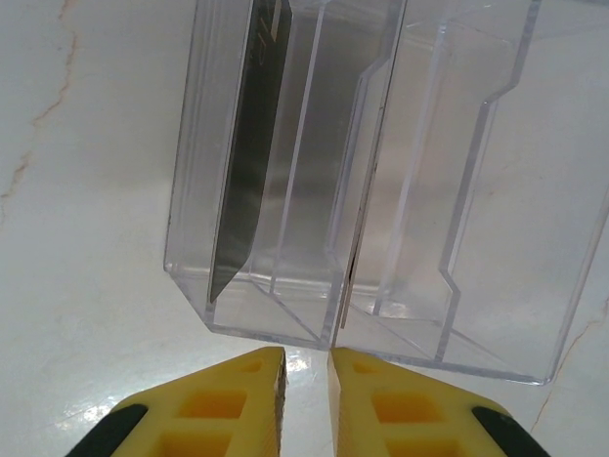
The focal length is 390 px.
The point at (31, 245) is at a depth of 14cm.
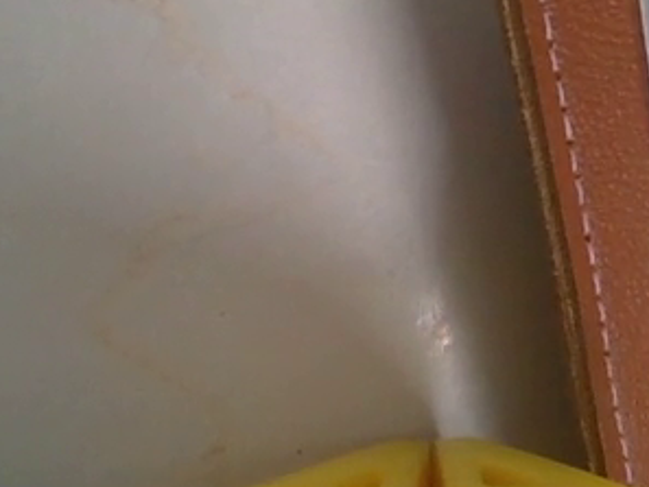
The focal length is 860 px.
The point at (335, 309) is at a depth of 8cm.
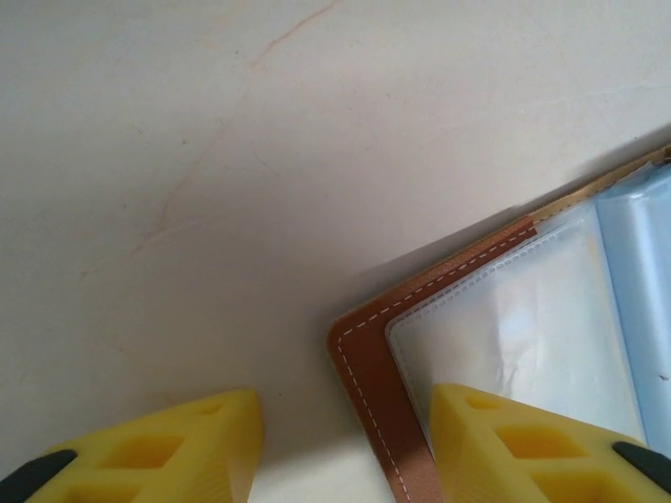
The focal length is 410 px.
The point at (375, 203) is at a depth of 9cm.
